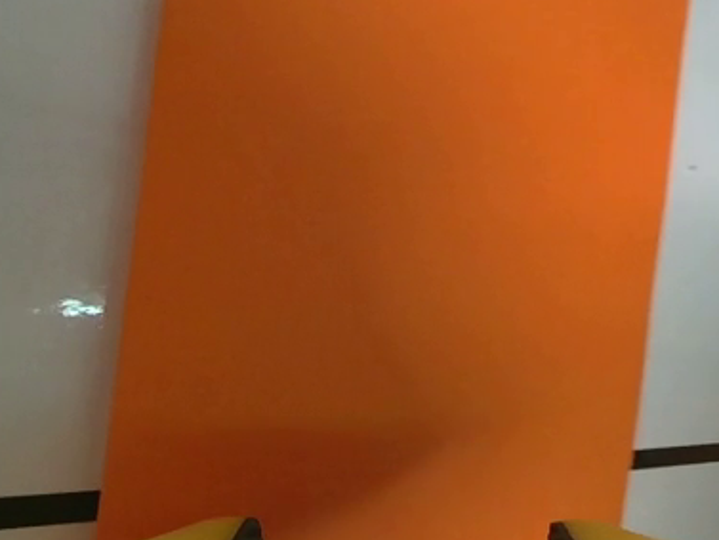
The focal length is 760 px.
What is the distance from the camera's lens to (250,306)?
0.343ft

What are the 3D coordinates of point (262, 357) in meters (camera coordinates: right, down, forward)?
(-0.013, 0.012, 0.106)

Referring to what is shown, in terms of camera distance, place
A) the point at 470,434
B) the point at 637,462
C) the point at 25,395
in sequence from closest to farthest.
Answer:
the point at 25,395, the point at 470,434, the point at 637,462

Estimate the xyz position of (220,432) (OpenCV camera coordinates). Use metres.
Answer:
(-0.019, 0.022, 0.103)

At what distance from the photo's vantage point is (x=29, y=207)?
93 mm

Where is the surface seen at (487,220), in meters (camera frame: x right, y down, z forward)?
(0.021, -0.008, 0.123)

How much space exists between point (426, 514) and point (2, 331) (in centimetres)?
6.8

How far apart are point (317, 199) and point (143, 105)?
26mm

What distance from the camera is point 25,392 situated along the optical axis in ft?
0.307

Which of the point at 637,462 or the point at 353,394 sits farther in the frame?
the point at 637,462

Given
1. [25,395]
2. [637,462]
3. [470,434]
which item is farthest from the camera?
[637,462]

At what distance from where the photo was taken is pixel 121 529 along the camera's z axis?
0.098 meters

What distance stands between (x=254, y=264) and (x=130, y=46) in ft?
0.105

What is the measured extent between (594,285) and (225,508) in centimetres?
7.4

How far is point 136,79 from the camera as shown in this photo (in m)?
0.098

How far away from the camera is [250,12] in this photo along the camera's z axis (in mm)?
103

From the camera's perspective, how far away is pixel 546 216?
0.129 metres

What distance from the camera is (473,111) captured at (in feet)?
0.396

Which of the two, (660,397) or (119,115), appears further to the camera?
(660,397)

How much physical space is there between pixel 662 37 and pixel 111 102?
10.1 centimetres

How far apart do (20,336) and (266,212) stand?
35mm

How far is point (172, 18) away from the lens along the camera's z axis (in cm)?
9.9

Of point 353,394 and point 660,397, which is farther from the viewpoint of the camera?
point 660,397
